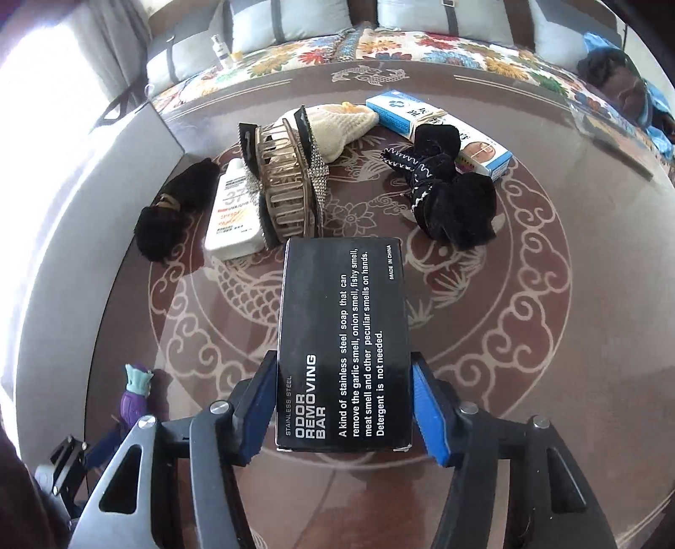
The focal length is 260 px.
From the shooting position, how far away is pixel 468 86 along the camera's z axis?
0.798ft

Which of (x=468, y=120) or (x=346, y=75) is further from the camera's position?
(x=346, y=75)

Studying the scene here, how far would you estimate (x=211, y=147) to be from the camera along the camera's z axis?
263 mm

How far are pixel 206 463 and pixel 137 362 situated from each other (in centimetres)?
18.2

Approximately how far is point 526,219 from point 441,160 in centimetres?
8.7

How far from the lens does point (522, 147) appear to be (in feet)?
0.610

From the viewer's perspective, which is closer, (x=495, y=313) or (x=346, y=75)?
(x=495, y=313)

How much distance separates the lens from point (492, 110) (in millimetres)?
215

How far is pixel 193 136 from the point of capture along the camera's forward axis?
0.295 metres

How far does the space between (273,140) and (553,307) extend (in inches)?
8.26

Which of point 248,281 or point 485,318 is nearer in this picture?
point 485,318

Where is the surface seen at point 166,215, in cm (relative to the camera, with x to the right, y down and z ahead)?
(-15.1, -6.4, 18.0)

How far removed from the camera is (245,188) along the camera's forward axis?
190 mm

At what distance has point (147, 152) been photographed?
8.35 inches

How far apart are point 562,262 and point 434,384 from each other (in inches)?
5.79

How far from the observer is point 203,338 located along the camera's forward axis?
16.2 cm

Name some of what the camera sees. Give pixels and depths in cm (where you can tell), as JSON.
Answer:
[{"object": "black fuzzy scrunchie", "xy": [169, 220], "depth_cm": 18.2}, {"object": "black bow", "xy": [447, 199], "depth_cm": 12.4}, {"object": "blue-white carton", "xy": [398, 110], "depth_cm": 19.0}, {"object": "white bottle", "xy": [232, 211], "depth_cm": 18.2}, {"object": "cream mesh pouch", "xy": [342, 127]}]

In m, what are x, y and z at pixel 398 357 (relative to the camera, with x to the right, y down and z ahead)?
(0.025, 0.030, 0.109)
